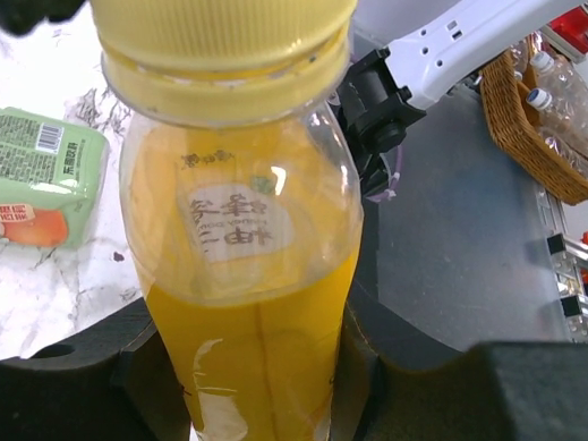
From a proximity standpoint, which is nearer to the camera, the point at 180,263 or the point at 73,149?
the point at 180,263

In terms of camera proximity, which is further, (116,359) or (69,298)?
(69,298)

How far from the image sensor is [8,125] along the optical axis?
0.291 meters

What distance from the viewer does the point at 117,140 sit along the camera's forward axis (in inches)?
16.34

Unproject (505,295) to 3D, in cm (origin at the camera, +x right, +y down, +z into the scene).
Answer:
(30.8, 10.8, 65.1)

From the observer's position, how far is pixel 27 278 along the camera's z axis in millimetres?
331

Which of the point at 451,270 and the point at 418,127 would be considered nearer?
the point at 451,270

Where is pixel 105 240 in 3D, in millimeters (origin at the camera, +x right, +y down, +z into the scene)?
(-160, 17, 373)

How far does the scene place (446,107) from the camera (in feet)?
2.533

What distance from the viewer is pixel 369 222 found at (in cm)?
55.3

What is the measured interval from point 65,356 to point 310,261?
4.3 centimetres

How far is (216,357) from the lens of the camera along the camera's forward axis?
85mm

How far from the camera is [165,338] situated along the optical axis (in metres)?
0.085

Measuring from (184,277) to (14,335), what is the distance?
1.019 feet

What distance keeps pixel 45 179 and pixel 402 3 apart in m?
0.621

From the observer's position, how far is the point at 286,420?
10.5 centimetres

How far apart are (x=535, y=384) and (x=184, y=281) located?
0.175 feet

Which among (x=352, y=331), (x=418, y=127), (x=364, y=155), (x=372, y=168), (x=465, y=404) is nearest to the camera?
(x=465, y=404)

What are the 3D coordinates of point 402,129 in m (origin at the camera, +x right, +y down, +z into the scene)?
(0.110, -0.092, 0.449)

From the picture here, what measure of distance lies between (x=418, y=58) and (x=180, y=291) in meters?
0.392

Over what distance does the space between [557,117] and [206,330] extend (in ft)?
3.000

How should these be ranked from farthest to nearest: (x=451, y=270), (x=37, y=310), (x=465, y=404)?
(x=451, y=270) > (x=37, y=310) > (x=465, y=404)

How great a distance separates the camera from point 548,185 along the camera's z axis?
2.754 feet
